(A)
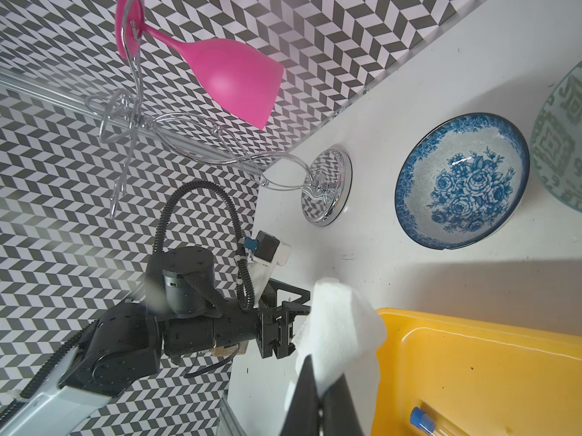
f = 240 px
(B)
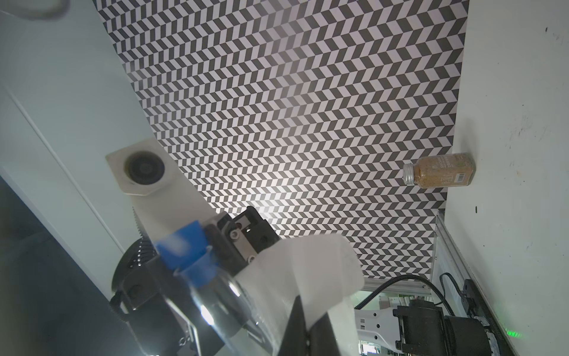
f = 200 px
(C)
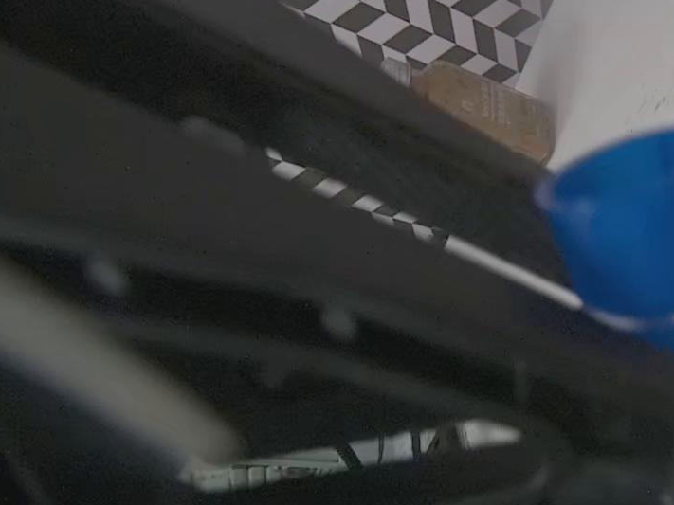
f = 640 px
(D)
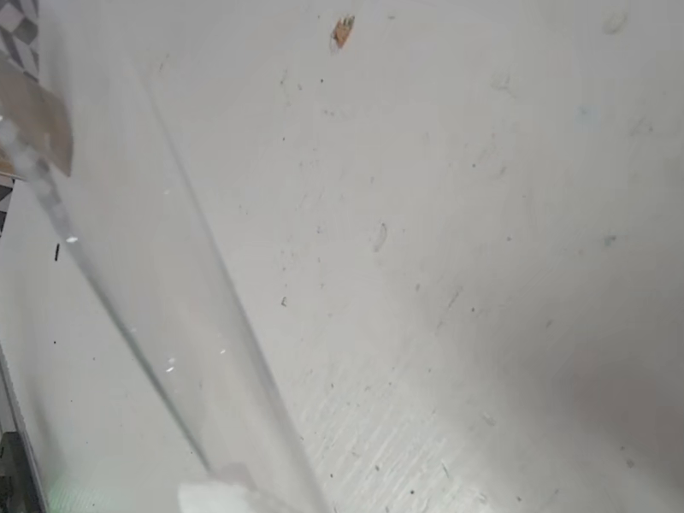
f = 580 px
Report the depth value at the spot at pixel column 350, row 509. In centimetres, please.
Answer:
17.7 centimetres
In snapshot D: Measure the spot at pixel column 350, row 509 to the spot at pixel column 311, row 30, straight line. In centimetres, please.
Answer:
16.4 centimetres
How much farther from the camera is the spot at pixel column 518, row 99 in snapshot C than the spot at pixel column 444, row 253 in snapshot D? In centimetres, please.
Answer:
24.8 centimetres
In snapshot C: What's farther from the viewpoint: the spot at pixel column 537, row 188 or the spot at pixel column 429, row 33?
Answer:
the spot at pixel column 429, row 33
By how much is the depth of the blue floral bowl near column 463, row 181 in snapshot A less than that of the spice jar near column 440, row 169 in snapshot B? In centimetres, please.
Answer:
13.4 centimetres
